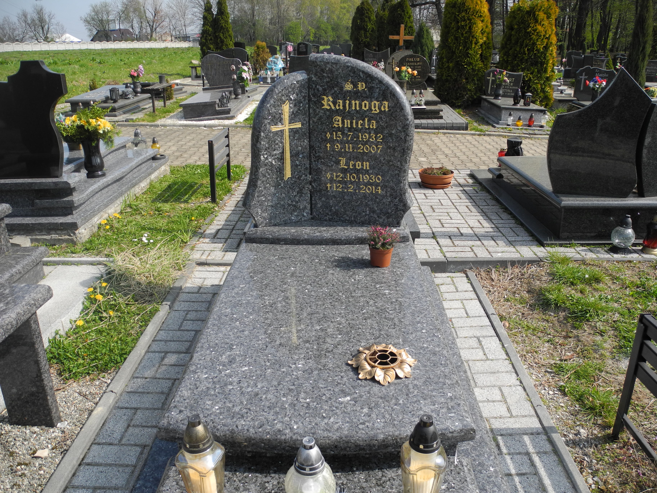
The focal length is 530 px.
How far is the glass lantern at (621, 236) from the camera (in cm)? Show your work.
Endpoints: (626, 214), (621, 253)
Real span ≈ 26.2 cm
Apparent span = √((626 - 621)² + (253 - 214)²) = 39 px
Distance = focal length × real span / apparent span = 530 × 26.2 / 39 = 356.1 cm
